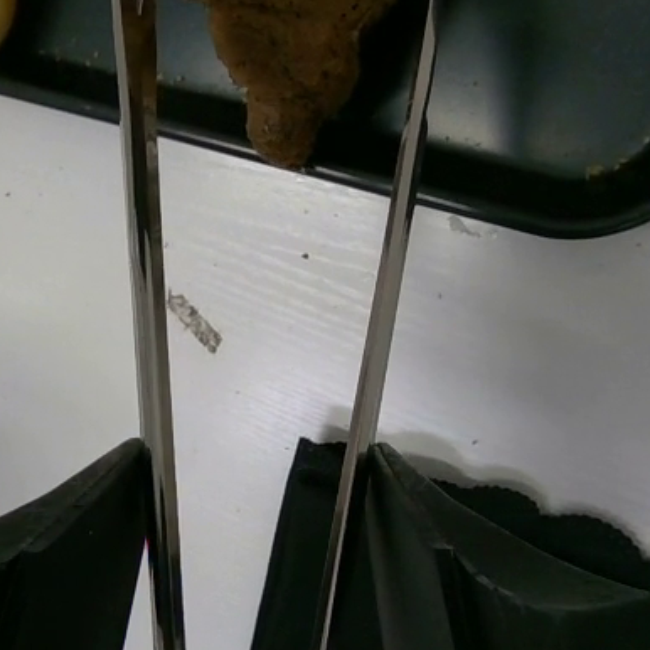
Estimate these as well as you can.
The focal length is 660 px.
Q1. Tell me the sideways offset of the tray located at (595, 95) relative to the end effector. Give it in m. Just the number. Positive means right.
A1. 0.094

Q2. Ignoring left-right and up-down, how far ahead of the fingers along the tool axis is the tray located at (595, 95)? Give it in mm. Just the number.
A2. 99

